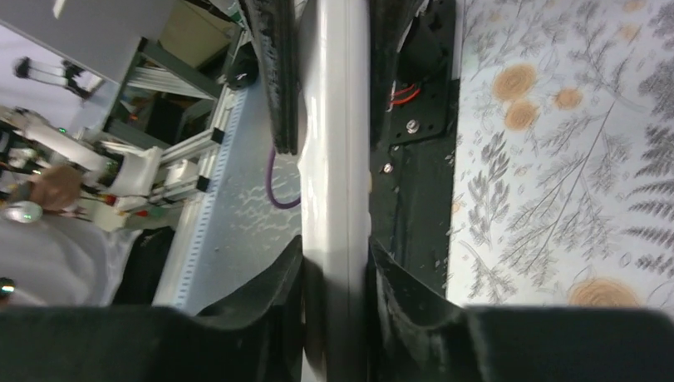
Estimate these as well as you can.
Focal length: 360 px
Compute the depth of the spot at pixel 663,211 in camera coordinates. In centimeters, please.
24.0

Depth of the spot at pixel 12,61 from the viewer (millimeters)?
2191

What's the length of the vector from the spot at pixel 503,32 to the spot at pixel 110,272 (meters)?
0.858

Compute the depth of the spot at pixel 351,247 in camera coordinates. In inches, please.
4.1

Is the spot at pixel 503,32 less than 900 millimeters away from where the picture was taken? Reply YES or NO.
YES

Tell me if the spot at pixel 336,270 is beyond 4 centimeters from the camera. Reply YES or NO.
YES

